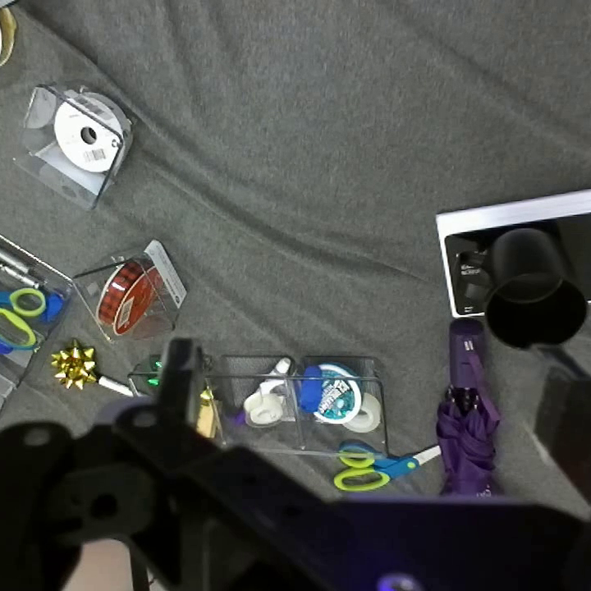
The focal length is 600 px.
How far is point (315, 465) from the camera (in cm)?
89.0
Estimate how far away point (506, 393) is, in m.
0.737
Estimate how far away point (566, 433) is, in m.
0.139
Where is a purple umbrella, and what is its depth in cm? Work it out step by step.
Location: (469, 417)
Edges: (439, 406), (495, 407)
Span in pixels = √((495 − 439)² + (407 − 406)²) = 56 px
Real span ≈ 6.7 cm
Depth = focal length × real span / span in pixels = 600 × 6.7 / 56 = 71.8 cm
